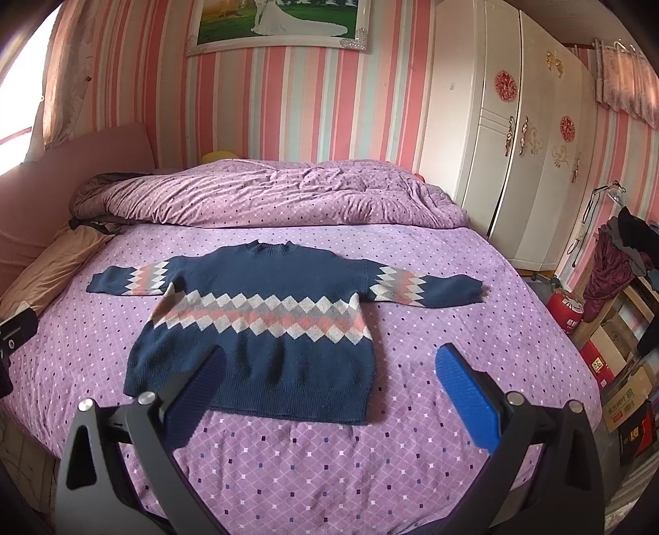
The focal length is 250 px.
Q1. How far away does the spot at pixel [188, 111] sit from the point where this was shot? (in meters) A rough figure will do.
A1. ~1.44 m

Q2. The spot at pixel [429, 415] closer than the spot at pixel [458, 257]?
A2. Yes

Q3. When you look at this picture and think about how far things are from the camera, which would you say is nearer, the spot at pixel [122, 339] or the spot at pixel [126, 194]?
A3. The spot at pixel [122, 339]

